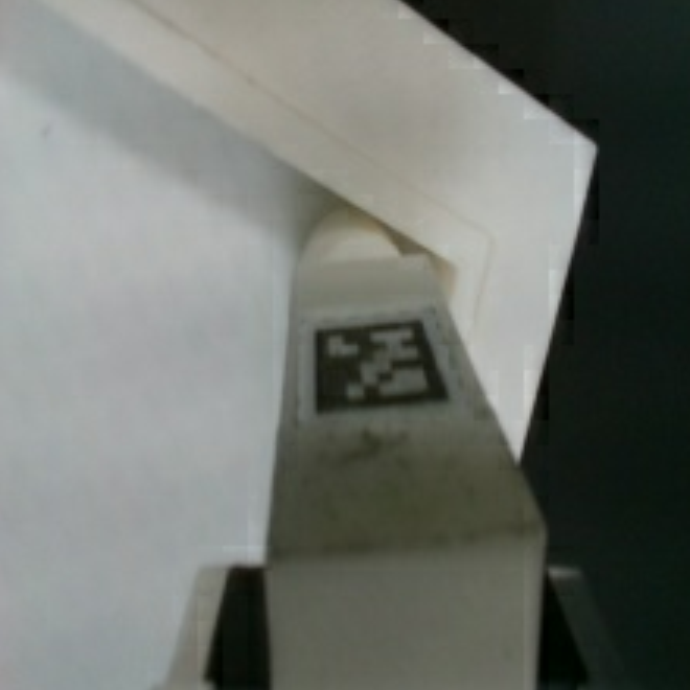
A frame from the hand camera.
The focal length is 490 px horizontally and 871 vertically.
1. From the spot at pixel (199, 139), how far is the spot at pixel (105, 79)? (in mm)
24mm.
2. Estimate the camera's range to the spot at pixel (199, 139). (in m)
0.133m.
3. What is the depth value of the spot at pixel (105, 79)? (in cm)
12.8cm.
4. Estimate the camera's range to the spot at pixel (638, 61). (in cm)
14.7cm.
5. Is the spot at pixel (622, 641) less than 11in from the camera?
Yep.
